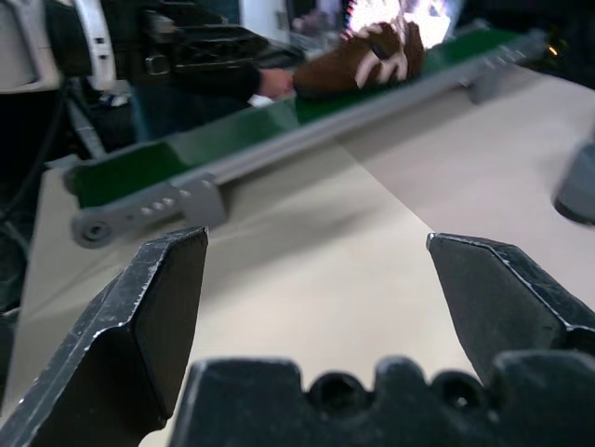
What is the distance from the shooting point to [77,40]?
0.23 meters

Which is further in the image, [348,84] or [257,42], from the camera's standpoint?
[348,84]

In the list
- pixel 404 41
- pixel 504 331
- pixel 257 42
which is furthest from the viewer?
pixel 404 41

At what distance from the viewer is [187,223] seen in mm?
382

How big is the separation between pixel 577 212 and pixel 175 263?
0.39 m

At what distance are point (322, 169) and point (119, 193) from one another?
0.753 ft

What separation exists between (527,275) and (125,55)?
0.27 metres

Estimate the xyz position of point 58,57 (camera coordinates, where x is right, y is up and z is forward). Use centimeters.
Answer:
(-15.1, 10.5, 23.3)

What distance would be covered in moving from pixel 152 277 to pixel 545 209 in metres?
0.41

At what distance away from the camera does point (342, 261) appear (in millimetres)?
341

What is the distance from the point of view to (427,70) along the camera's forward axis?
0.49 meters

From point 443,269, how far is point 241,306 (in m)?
0.24

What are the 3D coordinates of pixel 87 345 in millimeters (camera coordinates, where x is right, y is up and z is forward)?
(-31, -19, 55)

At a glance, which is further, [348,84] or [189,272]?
[348,84]

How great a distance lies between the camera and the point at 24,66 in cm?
22.1

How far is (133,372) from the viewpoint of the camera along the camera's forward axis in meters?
0.06

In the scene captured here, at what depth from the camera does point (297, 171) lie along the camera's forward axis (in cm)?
45.6

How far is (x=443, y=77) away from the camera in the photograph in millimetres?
484

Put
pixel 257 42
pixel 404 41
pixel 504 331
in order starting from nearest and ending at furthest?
pixel 504 331 → pixel 257 42 → pixel 404 41

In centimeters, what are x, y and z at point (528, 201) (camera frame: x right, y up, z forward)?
(24.1, 2.1, 37.7)

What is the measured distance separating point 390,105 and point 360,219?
0.17 meters

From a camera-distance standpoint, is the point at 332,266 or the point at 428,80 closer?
the point at 332,266

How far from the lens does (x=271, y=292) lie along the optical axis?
0.32 metres
